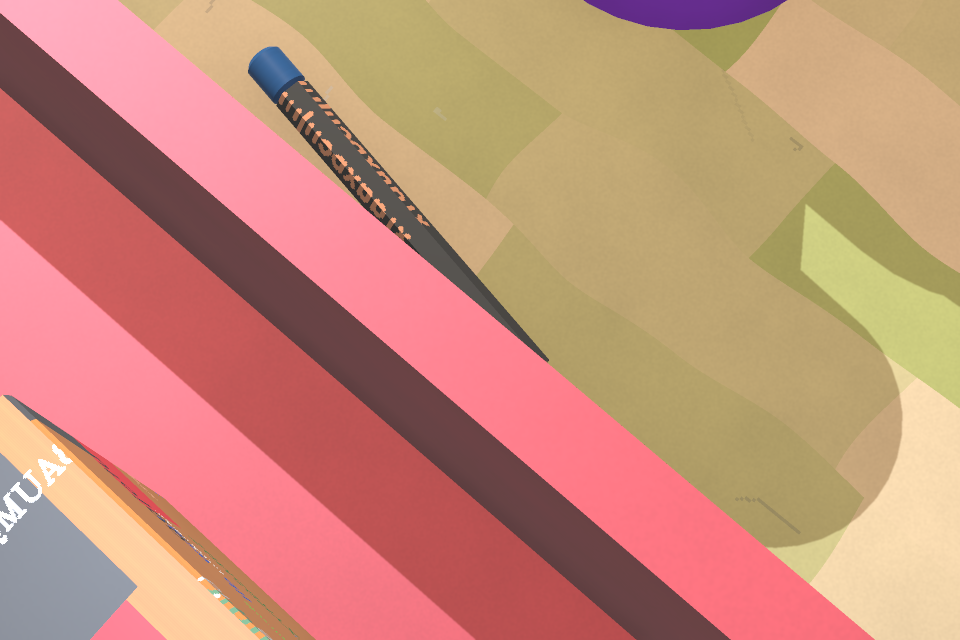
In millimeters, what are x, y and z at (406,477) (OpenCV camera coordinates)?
(-14, 31, 311)

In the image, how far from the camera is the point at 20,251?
32.0 cm

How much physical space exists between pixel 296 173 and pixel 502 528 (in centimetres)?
12.5

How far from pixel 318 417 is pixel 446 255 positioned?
0.134ft

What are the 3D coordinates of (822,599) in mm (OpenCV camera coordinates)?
(41, 34, 190)

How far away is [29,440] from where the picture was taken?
246mm

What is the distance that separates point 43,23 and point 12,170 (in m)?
0.12

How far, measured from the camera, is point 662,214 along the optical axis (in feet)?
1.06

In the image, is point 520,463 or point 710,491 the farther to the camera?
point 710,491

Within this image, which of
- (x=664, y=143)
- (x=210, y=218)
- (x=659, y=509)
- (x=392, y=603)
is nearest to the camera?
(x=659, y=509)

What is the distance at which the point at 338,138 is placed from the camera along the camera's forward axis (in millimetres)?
320

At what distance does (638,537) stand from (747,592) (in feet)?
0.05

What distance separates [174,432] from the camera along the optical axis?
0.31 m

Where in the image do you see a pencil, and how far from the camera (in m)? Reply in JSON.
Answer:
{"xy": [369, 178], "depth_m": 0.318}

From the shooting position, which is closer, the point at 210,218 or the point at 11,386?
the point at 210,218

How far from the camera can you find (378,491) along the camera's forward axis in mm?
310

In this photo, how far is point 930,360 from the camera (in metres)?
0.32

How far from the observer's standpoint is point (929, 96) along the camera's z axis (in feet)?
1.08
